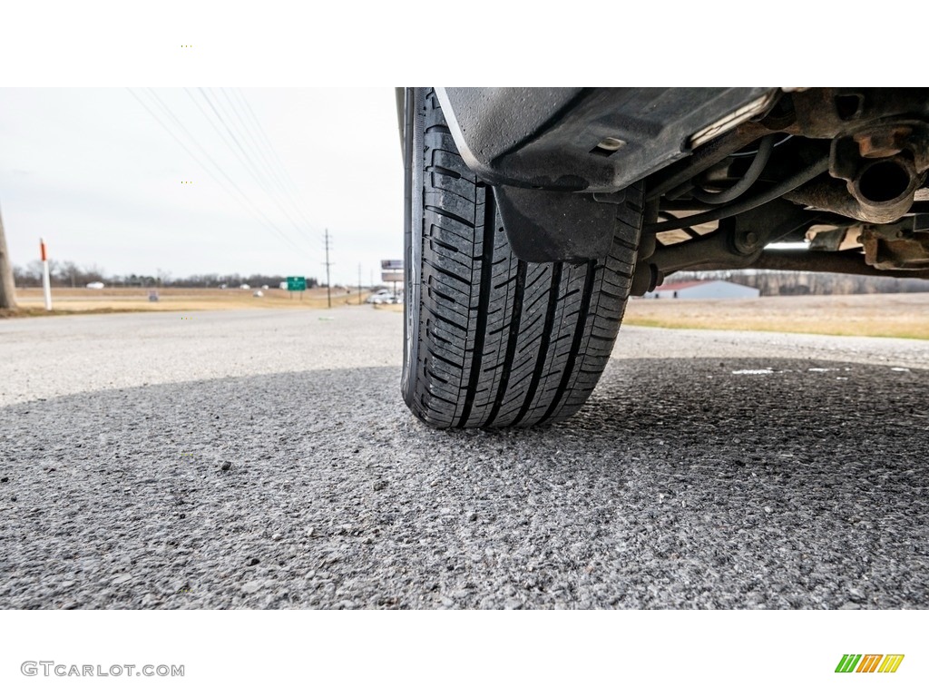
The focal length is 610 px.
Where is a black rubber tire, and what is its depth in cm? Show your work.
Pixel: (497, 298)
Edge pixels: (408, 91), (552, 420)
Size in the image = √((552 − 408)² + (420 − 91)²) = 359 px
Physical size ≈ 37.0 cm
Depth = focal length × physical size / size in the image = 610 × 37.0 / 359 = 62.9 cm
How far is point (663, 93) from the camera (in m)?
0.37
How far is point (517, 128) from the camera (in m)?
0.40
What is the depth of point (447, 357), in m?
0.65
